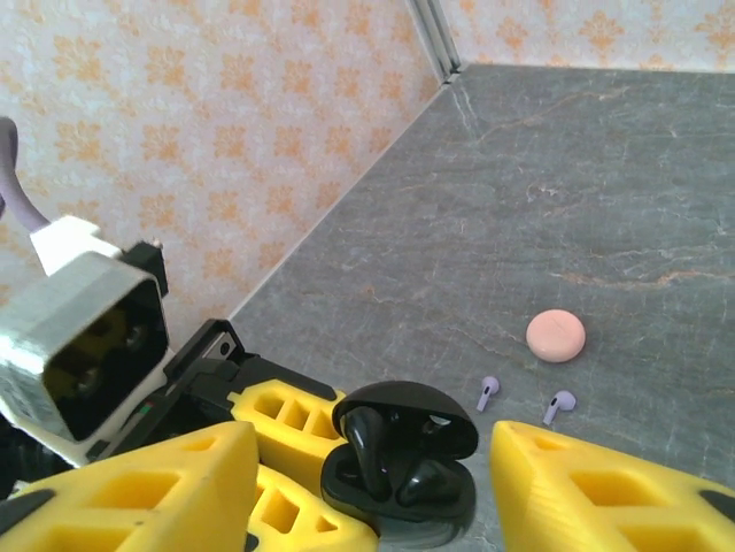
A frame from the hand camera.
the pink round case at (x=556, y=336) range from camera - 0.395 meters
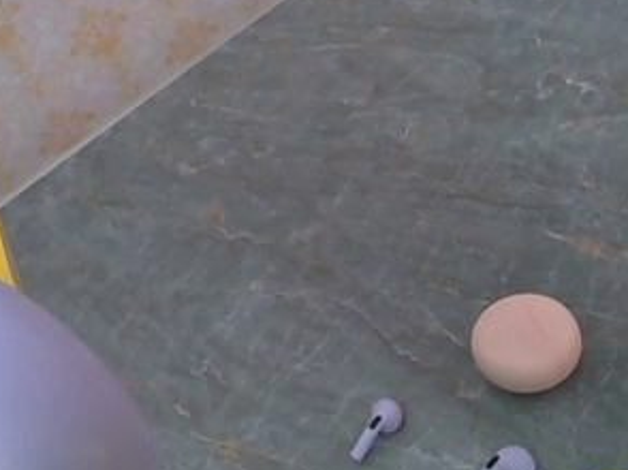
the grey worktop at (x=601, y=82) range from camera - 0.512 meters
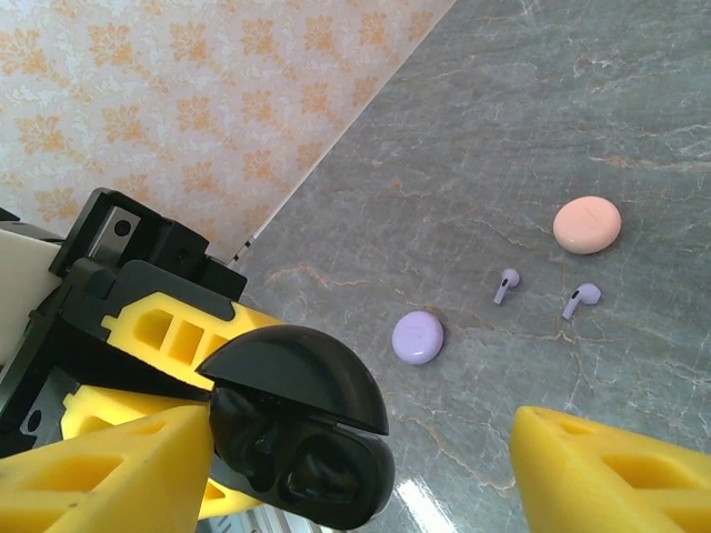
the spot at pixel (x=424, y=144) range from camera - 0.534 meters
